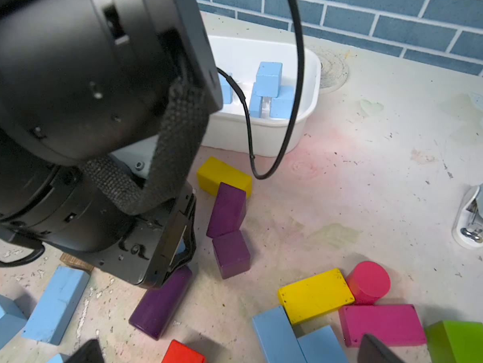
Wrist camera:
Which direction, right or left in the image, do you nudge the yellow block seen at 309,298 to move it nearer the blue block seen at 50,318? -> left
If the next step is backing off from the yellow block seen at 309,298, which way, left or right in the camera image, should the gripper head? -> left
